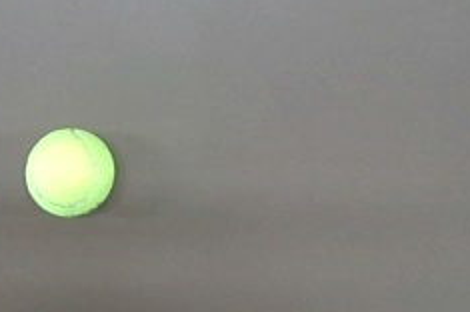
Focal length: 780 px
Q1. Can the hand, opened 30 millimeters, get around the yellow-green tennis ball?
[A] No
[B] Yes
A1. [A]

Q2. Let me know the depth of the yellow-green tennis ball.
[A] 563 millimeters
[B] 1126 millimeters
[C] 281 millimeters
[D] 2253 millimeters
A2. [A]

